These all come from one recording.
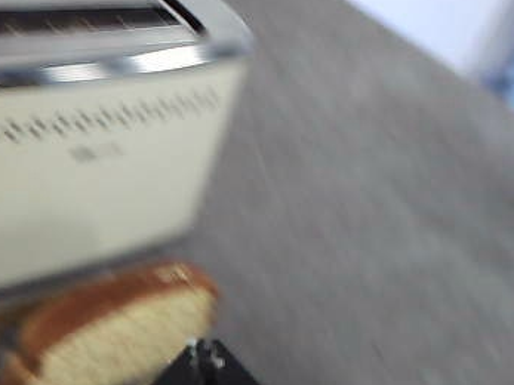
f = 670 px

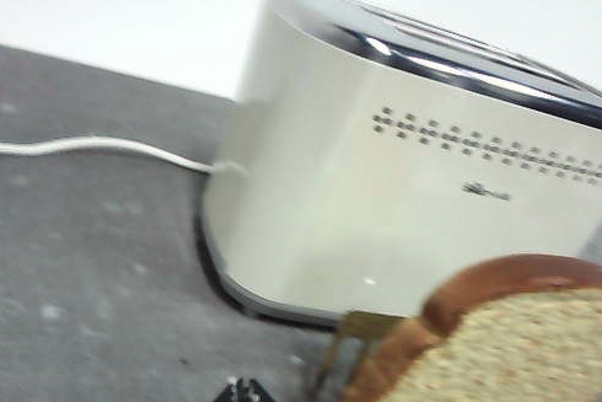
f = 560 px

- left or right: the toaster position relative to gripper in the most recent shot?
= right
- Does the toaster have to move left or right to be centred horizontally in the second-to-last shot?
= right
